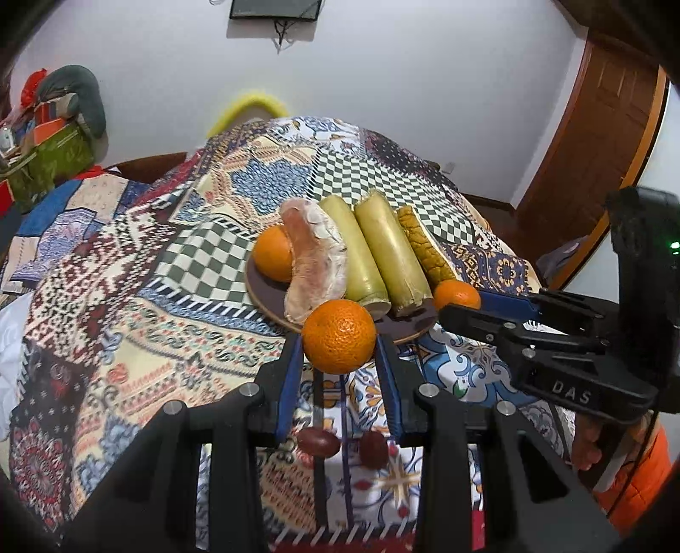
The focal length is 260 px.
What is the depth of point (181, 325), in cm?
16.9
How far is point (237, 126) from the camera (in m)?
0.53
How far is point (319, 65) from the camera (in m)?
0.95
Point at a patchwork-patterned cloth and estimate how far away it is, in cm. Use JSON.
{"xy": [147, 317], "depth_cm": 15.4}
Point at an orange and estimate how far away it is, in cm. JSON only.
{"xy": [338, 333], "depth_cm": 11.0}
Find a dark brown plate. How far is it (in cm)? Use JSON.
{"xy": [267, 294], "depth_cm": 20.9}
